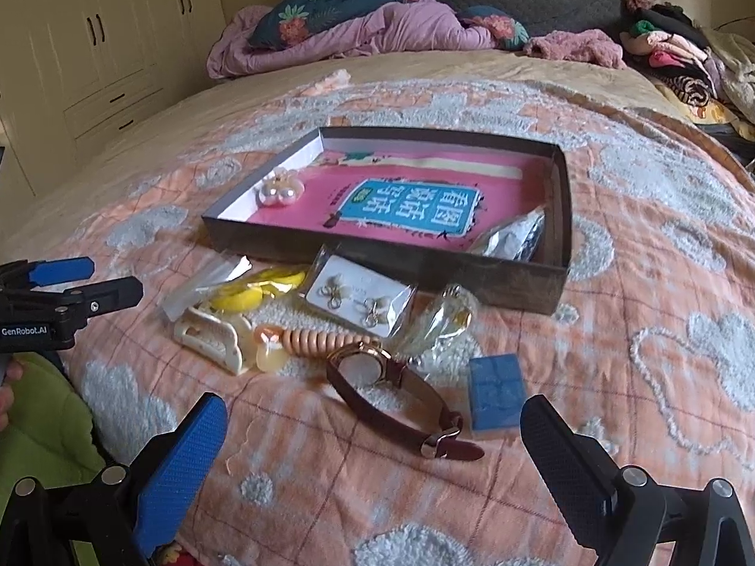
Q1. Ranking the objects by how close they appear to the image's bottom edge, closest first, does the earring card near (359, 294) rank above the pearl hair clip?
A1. yes

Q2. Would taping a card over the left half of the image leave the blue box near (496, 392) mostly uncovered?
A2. yes

